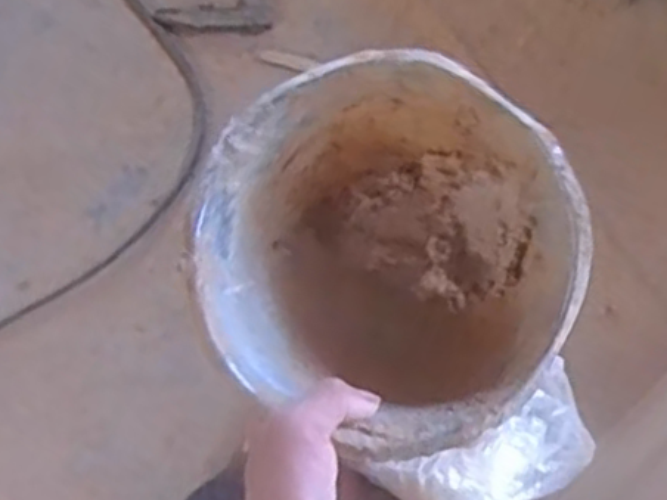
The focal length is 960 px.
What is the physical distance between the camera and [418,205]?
48.8cm

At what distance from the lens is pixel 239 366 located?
0.444 meters

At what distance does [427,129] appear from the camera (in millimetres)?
475

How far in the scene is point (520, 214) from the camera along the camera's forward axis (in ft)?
1.523

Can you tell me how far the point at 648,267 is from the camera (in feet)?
4.195

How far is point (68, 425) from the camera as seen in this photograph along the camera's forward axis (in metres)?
1.232

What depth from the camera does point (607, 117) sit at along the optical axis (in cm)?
137.1

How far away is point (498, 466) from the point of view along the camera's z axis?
40.7cm

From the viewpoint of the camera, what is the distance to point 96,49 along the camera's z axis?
1.427 metres
